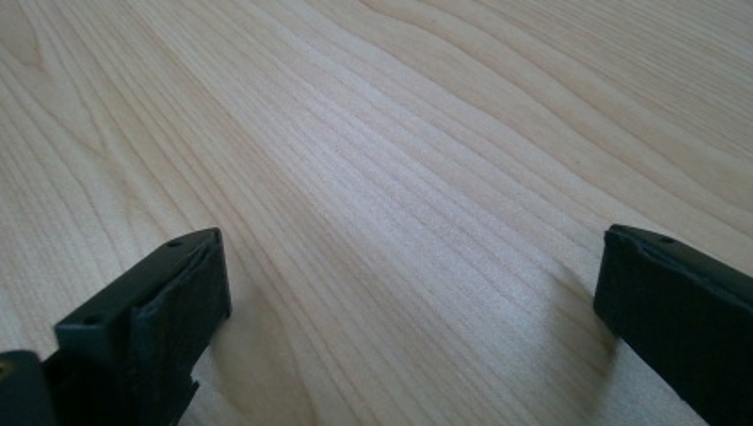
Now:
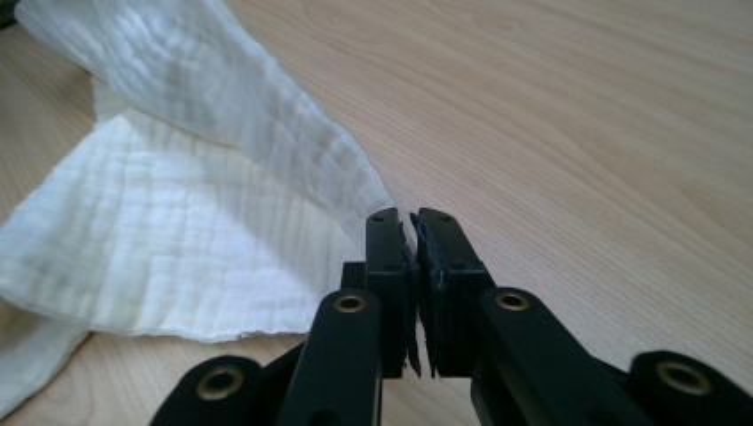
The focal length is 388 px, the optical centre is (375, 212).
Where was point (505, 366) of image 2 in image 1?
on the gripper
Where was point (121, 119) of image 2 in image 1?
out of view
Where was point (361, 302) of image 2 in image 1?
on the gripper
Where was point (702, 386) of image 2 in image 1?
on the gripper
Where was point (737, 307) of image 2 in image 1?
out of view
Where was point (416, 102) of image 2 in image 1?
out of view
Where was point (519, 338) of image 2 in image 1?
on the gripper
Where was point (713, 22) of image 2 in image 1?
out of view
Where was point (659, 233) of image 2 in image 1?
out of view
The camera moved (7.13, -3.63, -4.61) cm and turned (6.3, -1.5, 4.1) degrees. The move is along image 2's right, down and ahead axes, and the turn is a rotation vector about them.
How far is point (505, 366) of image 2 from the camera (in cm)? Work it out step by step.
In image 1: it moves with the camera, so can't triangulate
Estimated depth ≈ 5.8 cm
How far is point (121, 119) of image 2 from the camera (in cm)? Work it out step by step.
In image 1: out of view, so can't triangulate
Estimated depth ≈ 18.8 cm
